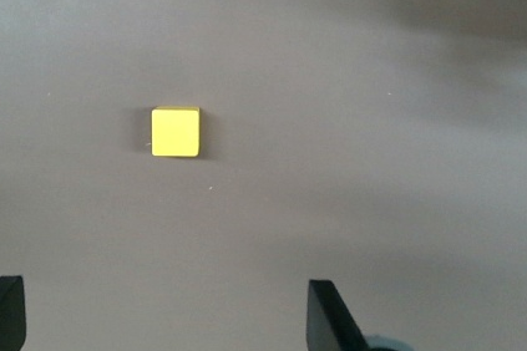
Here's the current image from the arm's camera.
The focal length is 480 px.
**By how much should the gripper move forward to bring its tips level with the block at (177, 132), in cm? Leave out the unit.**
37.7

